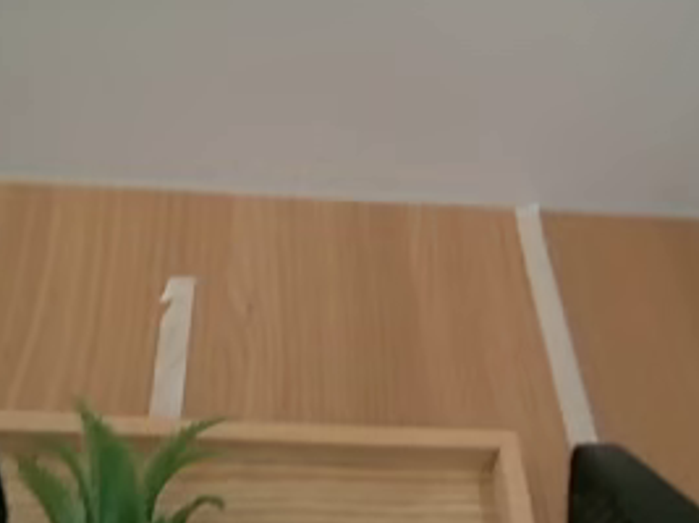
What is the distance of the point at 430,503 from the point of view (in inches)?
14.60

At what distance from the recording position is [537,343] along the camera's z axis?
0.45 meters

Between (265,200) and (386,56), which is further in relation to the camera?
(265,200)

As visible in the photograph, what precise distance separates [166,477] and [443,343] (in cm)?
15.0

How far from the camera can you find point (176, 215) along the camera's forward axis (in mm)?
480

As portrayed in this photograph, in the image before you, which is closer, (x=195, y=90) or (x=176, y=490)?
(x=176, y=490)

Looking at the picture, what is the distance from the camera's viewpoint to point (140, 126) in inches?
18.36

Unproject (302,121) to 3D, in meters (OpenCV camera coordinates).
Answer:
(-0.021, -0.065, 0.467)

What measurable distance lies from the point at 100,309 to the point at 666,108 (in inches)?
10.71

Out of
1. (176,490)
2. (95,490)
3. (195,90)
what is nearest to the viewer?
(95,490)

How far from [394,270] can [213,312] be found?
8.6 cm

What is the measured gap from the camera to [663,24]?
0.44m

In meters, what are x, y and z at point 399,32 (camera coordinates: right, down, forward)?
(0.022, -0.099, 0.434)

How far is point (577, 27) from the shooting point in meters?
0.43

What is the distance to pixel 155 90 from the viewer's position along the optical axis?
452 millimetres

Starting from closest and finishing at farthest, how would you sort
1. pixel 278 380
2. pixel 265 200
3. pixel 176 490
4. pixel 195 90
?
pixel 176 490, pixel 278 380, pixel 195 90, pixel 265 200

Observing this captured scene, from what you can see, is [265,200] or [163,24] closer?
[163,24]

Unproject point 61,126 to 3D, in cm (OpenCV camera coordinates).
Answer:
(-13.0, -6.2, 46.5)

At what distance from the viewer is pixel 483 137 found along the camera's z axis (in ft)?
1.56

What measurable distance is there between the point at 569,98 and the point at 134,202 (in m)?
0.21

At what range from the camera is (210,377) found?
1.361 feet

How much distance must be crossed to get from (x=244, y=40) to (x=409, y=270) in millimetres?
128

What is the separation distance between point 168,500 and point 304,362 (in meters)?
0.09
